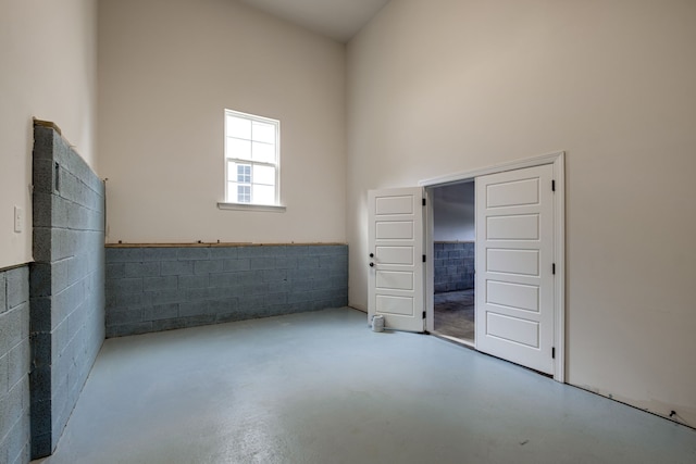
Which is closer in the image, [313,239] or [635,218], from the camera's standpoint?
[635,218]

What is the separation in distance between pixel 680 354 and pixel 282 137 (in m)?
5.29

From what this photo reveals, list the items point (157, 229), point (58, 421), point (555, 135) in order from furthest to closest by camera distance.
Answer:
point (157, 229), point (555, 135), point (58, 421)

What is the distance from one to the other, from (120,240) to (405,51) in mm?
4766

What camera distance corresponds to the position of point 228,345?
3.78 m

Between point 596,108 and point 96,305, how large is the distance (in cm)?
520

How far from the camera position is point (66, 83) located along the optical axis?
8.22 ft

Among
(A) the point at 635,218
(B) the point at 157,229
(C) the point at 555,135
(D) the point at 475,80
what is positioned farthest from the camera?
(B) the point at 157,229

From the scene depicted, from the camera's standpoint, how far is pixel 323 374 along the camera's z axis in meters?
2.96

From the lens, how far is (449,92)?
393cm

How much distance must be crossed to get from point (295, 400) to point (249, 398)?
380 mm

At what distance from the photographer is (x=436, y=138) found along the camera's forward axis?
4.11 metres

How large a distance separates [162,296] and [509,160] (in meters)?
4.67

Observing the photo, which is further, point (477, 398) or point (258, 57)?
point (258, 57)

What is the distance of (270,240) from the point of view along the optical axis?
205 inches

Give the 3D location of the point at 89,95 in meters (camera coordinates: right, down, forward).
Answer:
(-2.89, -1.53, 3.50)

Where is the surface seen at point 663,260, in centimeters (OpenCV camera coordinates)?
(233, 21, 230)

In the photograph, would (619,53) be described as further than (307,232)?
No

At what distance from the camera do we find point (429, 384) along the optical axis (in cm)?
277

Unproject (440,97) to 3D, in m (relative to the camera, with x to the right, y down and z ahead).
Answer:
(1.21, -1.75, 4.05)

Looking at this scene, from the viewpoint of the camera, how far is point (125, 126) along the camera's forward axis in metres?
4.16

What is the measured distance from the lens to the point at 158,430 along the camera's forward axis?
2096mm

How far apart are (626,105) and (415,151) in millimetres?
2319
